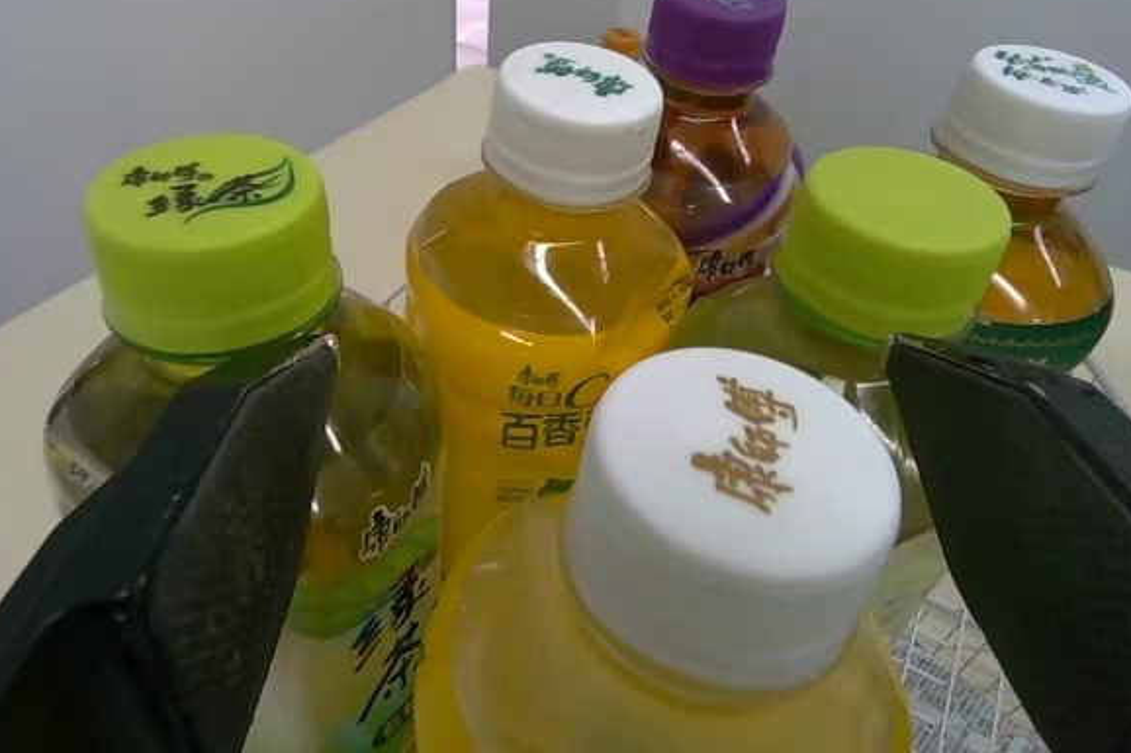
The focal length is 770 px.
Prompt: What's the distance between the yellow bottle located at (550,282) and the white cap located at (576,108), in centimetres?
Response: 3 centimetres.

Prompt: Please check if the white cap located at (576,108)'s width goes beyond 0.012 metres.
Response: Yes.

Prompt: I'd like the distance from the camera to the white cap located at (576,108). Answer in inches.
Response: 5 inches.

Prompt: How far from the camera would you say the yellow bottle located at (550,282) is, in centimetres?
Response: 14 centimetres.

